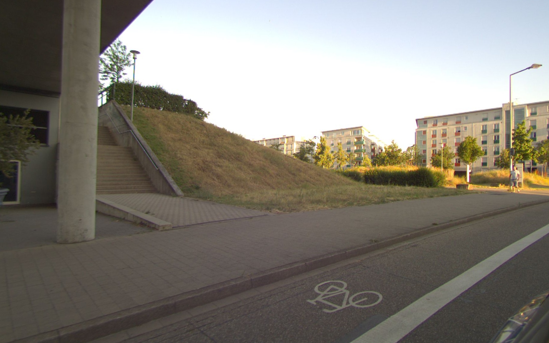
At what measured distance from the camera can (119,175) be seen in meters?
14.5

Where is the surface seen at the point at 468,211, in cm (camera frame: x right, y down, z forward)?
(632, 124, 1051)

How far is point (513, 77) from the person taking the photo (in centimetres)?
2320

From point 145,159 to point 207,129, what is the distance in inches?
312

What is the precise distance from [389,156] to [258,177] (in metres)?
50.8

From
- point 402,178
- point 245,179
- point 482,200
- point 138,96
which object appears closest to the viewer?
point 482,200

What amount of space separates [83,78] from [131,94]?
57.5 feet

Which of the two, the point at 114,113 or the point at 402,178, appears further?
the point at 402,178

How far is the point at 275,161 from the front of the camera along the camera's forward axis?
906 inches

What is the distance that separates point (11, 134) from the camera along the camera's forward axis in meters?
7.74

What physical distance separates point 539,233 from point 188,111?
2254 cm

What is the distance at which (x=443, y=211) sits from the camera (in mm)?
10133

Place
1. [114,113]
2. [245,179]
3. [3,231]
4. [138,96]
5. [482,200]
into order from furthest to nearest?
[138,96] → [114,113] → [245,179] → [482,200] → [3,231]

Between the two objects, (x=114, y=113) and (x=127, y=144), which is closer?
(x=127, y=144)

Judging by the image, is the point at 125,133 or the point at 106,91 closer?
the point at 125,133

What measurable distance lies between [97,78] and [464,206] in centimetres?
1205

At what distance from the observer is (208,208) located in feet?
31.7

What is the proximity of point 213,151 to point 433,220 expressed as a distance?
14.1 metres

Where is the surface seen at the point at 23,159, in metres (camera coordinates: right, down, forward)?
(-6.57, -0.29, 8.04)

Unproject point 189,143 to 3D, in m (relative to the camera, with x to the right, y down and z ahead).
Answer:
(-5.30, -1.68, 19.36)

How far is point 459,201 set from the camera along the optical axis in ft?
44.6

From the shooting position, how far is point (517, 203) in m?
13.3

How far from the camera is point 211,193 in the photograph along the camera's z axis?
12.6 metres
